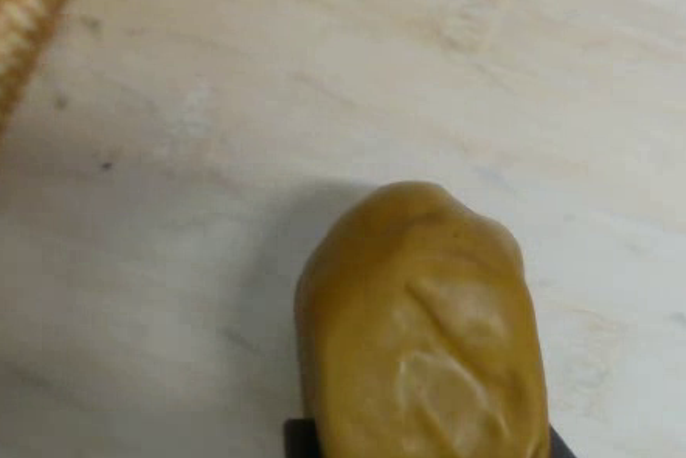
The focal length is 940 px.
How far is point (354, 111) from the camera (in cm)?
21.6
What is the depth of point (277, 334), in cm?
21.4
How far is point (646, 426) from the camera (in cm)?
22.0
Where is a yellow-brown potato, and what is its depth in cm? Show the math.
Position in the image: (422, 370)
Endpoints: (307, 412), (543, 386)
Span in the image = √((543 − 307)² + (412 − 386)²) = 237 px
Real span ≈ 4.1 cm
Depth = focal length × real span / span in the image = 940 × 4.1 / 237 = 16.3 cm
